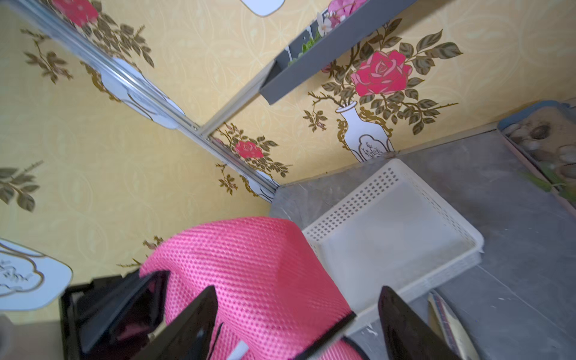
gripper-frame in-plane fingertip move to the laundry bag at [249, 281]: left by 3.5 cm and down by 4.5 cm
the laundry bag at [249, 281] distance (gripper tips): 7.2 cm
